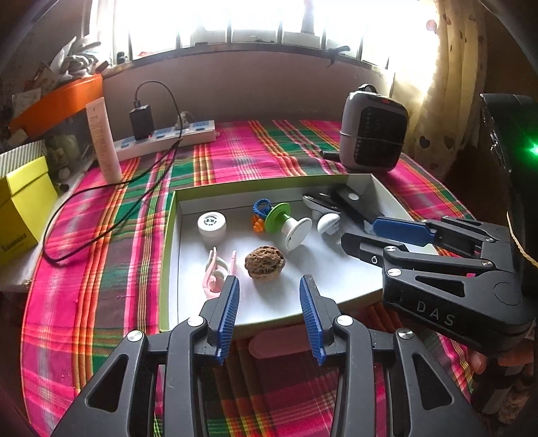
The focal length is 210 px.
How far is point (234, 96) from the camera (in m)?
0.474
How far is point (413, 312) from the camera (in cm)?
7.1
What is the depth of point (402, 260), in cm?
9.4
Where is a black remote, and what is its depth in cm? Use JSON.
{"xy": [353, 205], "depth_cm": 21.3}
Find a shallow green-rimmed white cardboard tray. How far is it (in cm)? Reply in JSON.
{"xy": [169, 235], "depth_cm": 16.1}
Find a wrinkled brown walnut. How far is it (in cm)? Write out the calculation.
Location: (264, 261)
Endpoints: (247, 272), (282, 254)
Apparent size = sqrt((282 - 247)^2 + (272 - 254)^2) = 39 px
True size ≈ 3.0 cm
Depth = focal length * true size / apparent size = 210 * 3.0 / 39 = 16.2 cm
